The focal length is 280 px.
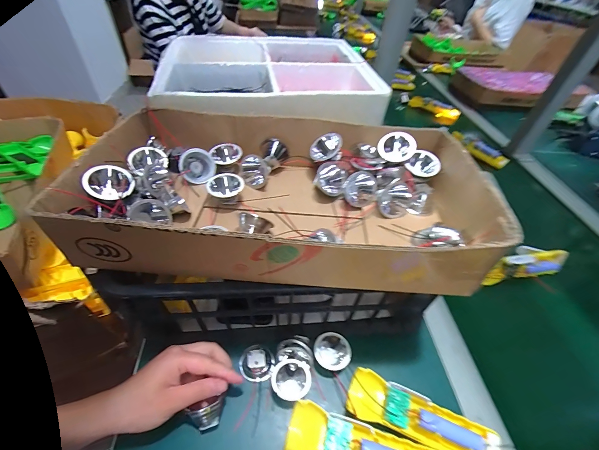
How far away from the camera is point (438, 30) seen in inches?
62.94

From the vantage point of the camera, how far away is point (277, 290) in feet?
0.94

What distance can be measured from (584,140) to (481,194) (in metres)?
0.79

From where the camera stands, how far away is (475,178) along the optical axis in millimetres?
304

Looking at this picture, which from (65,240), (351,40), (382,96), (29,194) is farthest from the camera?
(351,40)

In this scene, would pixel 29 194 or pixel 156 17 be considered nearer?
pixel 29 194

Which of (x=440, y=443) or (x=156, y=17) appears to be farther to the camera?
(x=156, y=17)

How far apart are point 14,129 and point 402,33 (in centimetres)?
81.7

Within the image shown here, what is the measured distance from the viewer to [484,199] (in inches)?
11.14

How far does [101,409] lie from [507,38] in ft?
6.58

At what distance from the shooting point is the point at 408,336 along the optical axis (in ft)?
1.26

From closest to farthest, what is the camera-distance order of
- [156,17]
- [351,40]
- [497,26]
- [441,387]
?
1. [441,387]
2. [156,17]
3. [497,26]
4. [351,40]

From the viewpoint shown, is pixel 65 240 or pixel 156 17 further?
pixel 156 17

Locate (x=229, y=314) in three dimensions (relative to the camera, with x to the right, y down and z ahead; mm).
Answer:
(-85, 108, 333)

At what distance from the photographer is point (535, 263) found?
0.46 metres

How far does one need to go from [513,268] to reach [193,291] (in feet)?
1.65

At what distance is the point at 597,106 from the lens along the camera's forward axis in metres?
0.74

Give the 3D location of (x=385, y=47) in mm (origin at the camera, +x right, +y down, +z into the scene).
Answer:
(171, -350, 545)

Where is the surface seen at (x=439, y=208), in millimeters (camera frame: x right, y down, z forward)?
(184, -22, 363)

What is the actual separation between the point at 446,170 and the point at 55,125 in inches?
29.45

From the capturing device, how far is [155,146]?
370mm

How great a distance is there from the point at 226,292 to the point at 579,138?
41.06 inches

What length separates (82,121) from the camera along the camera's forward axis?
28.11 inches
